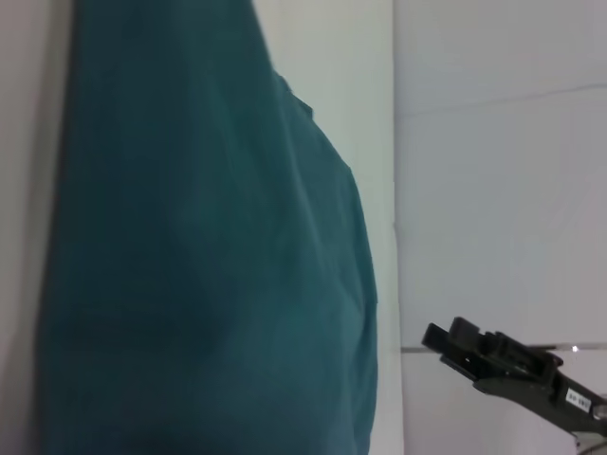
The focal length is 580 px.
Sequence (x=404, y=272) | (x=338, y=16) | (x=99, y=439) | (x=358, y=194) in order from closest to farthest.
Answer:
(x=99, y=439) → (x=358, y=194) → (x=338, y=16) → (x=404, y=272)

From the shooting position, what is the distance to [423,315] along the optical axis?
0.799 metres

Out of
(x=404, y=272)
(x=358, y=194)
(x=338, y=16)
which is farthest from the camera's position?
(x=404, y=272)

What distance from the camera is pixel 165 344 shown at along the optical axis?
0.164m

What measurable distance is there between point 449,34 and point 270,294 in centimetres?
85.2

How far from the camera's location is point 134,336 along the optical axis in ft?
0.542

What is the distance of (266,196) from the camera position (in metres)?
0.187

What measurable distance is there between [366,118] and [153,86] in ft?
1.758

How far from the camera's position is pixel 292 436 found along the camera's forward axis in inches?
7.27

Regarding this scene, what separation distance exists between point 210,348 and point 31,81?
0.094 meters

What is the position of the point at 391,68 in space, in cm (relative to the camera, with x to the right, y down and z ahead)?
(14.7, -25.5, 90.8)

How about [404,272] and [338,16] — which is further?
[404,272]

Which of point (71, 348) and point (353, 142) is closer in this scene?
point (71, 348)

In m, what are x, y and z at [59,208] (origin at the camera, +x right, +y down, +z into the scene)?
(-0.072, -0.007, 0.176)

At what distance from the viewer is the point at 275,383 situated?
178 millimetres

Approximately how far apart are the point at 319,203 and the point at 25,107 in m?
0.163

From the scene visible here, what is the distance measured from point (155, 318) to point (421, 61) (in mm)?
853

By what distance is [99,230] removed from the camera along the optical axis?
17.2 cm

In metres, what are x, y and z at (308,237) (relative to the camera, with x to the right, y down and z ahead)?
(0.004, 0.002, 0.200)

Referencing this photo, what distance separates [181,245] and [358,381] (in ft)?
0.626

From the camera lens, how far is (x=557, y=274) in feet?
2.458

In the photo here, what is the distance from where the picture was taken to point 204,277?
0.549ft
